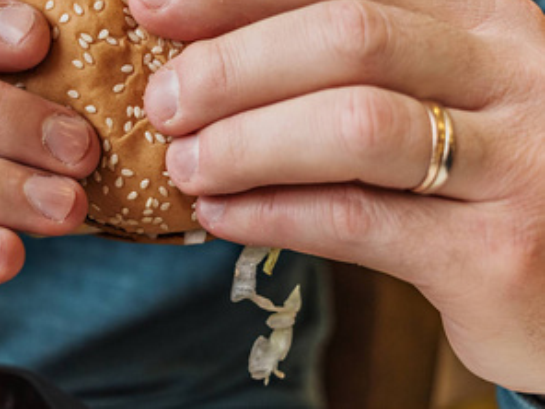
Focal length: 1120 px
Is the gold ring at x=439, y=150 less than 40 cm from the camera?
yes
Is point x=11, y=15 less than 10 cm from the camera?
no
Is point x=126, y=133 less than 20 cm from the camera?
no
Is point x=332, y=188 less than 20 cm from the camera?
no
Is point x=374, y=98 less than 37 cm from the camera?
yes
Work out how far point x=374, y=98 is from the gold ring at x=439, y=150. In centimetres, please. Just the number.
2.1
